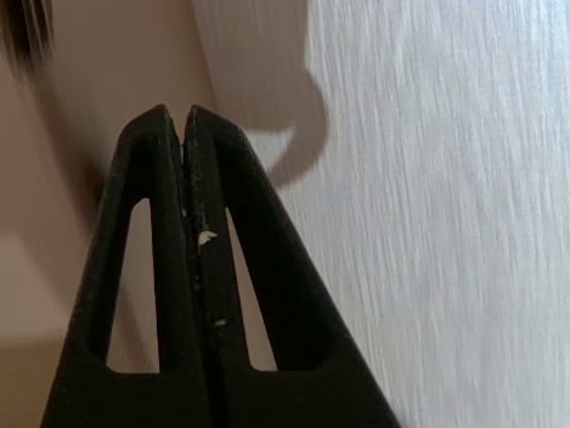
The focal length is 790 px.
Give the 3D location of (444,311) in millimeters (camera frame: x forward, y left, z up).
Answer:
(277, -50, -31)

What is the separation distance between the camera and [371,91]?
235mm

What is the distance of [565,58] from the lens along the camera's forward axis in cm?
22.8

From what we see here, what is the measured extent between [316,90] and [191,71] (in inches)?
1.72

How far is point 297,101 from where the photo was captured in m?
0.238

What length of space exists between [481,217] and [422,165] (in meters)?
0.025

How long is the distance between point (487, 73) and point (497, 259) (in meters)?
0.063

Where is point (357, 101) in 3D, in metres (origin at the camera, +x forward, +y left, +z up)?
(0.237, -0.020, 0.033)

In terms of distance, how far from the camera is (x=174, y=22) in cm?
19.5

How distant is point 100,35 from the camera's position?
143 mm

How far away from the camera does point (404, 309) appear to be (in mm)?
277

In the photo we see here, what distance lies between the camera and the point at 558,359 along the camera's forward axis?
0.934 feet

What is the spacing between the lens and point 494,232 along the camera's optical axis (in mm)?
259

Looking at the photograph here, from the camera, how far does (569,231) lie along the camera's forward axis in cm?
25.8

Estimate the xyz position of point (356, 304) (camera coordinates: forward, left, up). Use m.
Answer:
(0.276, -0.022, -0.030)

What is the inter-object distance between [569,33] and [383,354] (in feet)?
0.401
